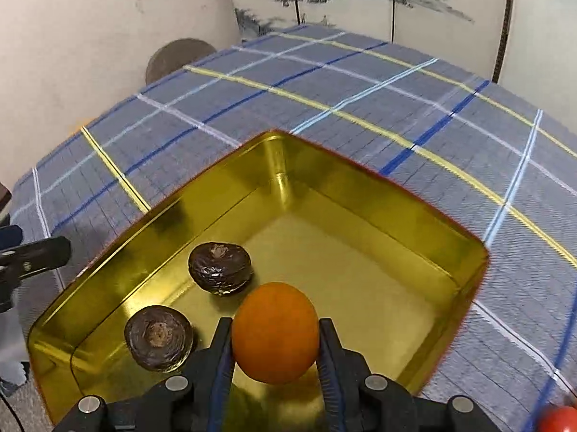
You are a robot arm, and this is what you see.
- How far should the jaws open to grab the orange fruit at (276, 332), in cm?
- 3.2 cm.
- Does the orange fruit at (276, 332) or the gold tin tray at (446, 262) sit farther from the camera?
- The gold tin tray.
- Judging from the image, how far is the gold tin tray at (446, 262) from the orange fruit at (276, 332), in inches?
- 5.2 in.
